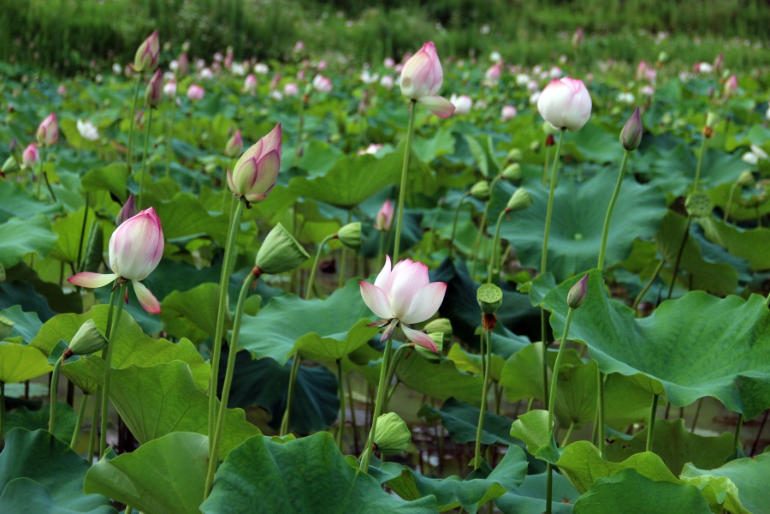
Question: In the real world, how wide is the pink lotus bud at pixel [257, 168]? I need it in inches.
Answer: 2.2 inches

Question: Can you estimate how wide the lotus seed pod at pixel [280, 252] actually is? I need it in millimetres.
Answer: 63 millimetres

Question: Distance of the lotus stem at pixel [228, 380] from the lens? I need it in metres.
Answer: 1.602 metres

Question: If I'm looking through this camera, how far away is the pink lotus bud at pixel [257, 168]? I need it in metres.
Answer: 1.611 metres

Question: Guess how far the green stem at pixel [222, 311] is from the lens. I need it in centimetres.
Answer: 162.4 centimetres

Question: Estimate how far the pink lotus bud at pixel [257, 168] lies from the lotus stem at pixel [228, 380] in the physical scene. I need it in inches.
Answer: 10.9 inches

